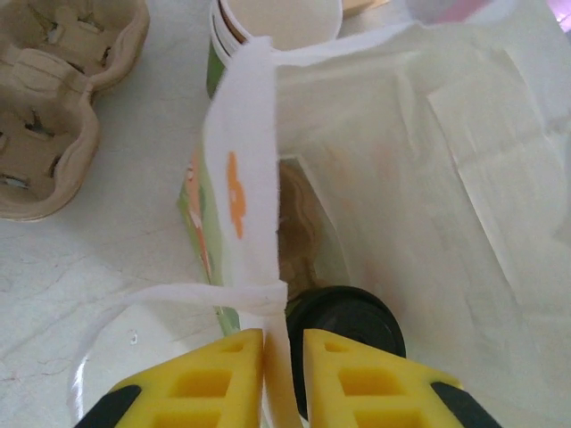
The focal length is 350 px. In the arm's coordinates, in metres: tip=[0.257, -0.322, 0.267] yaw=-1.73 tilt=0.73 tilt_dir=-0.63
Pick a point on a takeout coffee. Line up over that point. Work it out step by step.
Takeout coffee: pixel (343, 321)
Where the gripper would land: (283, 347)
Offset right in the image ≈ 0.084 m
Offset up in the image ≈ -0.009 m (as if seen from straight overhead; perspective puts the point's pixel above the landing spot)
Image right, in the arm's axes = (cos(yaw), sin(yaw)) = (cos(-1.73), sin(-1.73)) = (-0.159, -0.987)
Image up, in the arm's axes = (-sin(yaw), cos(yaw)) = (0.987, -0.159)
Move = offset right × image right + offset up × image up = 0.084 × (-0.159, -0.987) + (-0.009) × (0.987, -0.159) = (-0.022, -0.081) m
Target = tip + move = (0.257, -0.322) + (-0.022, -0.081) = (0.235, -0.403) m
Length of the move = √((-0.022)² + (-0.081)²) = 0.084 m
Lined up to begin with (within 0.02 m)? 0.084 ≥ 0.02, so no
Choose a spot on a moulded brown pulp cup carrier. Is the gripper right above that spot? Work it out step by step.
Moulded brown pulp cup carrier: pixel (53, 107)
Where the gripper would land: (283, 347)
Offset right in the image ≈ -0.105 m
Offset up in the image ≈ 0.146 m
Image right, in the arm's axes = (cos(yaw), sin(yaw)) = (cos(-1.73), sin(-1.73)) = (-0.159, -0.987)
Image up, in the arm's axes = (-sin(yaw), cos(yaw)) = (0.987, -0.159)
Move = offset right × image right + offset up × image up = -0.105 × (-0.159, -0.987) + 0.146 × (0.987, -0.159) = (0.161, 0.080) m
Target = tip + move = (0.257, -0.322) + (0.161, 0.080) = (0.418, -0.242) m
Length of the move = √(0.161² + 0.080²) = 0.180 m
Lined up (within 0.02 m)? 0.180 ≥ 0.02, so no
